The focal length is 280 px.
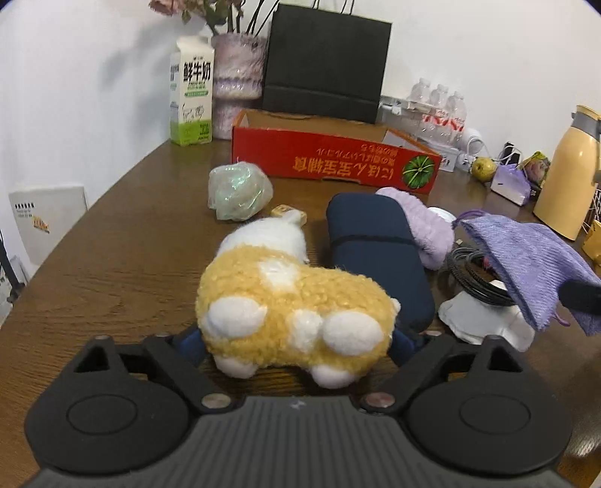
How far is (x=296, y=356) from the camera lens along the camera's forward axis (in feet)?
0.354

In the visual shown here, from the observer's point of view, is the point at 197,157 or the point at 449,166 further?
the point at 449,166

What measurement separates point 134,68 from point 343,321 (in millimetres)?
775

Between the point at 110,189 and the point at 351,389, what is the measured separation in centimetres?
36.8

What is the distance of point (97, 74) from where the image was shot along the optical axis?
0.490m

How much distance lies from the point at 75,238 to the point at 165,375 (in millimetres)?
240

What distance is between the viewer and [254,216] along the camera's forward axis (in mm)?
284

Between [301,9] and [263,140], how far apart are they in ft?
1.193

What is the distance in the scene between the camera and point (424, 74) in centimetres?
60.1

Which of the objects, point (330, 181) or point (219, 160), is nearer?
point (330, 181)

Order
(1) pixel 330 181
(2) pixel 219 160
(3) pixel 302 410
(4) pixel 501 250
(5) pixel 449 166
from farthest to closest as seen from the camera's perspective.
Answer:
1. (5) pixel 449 166
2. (2) pixel 219 160
3. (1) pixel 330 181
4. (4) pixel 501 250
5. (3) pixel 302 410

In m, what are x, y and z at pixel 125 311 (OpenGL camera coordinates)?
(-0.117, -0.041, -0.160)

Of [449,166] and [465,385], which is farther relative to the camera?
[449,166]

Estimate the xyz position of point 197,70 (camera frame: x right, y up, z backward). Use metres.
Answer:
(-0.194, 0.343, -0.429)

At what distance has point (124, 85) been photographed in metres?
0.530

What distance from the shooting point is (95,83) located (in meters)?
0.503

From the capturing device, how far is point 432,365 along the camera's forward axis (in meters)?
0.073

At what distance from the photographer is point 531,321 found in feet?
0.382

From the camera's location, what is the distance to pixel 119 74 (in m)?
0.510

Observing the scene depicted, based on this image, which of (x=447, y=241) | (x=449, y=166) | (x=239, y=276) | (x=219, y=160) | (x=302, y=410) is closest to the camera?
(x=302, y=410)

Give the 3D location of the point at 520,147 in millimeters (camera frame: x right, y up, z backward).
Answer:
(805, 375, -730)

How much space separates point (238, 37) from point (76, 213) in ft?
2.377
